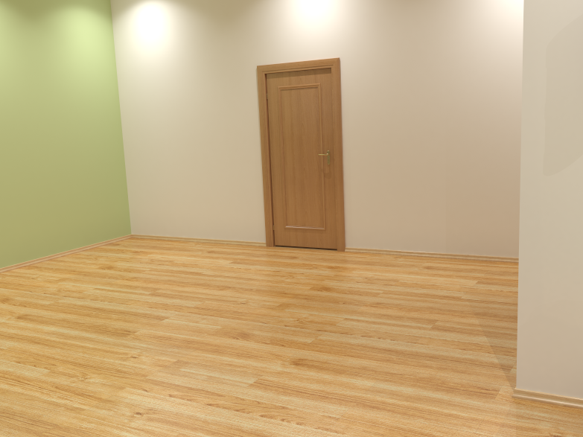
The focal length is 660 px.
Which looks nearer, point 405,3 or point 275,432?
point 275,432

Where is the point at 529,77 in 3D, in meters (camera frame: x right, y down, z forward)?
(1.15, -0.68, 3.29)

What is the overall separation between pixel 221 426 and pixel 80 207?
5473 millimetres

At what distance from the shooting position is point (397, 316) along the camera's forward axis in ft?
16.6

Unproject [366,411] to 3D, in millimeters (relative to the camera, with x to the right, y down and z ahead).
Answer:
(394, 1011, 3450)

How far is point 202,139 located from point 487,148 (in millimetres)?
3422

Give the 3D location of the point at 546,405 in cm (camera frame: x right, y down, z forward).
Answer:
(132, 97, 345)

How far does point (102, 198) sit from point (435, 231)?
426cm

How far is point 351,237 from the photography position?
24.3 feet

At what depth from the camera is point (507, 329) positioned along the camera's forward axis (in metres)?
4.65

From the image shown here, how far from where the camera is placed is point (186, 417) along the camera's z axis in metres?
3.45

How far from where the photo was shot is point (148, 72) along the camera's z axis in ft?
27.6

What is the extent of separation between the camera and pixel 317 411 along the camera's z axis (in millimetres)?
3470

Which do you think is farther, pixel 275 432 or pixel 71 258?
pixel 71 258

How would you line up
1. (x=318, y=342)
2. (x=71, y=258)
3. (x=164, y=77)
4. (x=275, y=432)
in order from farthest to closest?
(x=164, y=77) → (x=71, y=258) → (x=318, y=342) → (x=275, y=432)

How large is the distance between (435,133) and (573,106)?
3.59m

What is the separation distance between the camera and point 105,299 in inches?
230

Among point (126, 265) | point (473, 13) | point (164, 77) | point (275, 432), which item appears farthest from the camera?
point (164, 77)

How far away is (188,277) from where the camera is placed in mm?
6569

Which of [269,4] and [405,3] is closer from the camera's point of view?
[405,3]

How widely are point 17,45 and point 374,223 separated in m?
4.42

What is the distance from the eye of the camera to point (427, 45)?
22.0ft

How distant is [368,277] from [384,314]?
3.88ft
